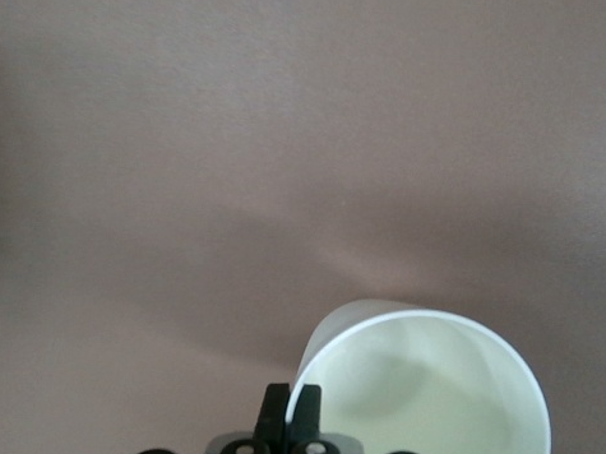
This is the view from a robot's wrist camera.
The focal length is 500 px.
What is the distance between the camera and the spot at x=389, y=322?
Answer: Roughly 22.1 centimeters.
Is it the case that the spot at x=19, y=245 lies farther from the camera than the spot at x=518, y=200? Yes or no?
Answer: Yes.
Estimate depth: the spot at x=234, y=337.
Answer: Roughly 26.0 centimeters.
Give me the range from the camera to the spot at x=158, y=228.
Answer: Roughly 25.7 centimeters.
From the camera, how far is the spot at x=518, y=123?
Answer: Roughly 22.5 centimeters.
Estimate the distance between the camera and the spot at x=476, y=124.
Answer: Roughly 22.8 centimeters.
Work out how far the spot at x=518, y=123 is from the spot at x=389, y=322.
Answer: Roughly 10.9 centimeters.
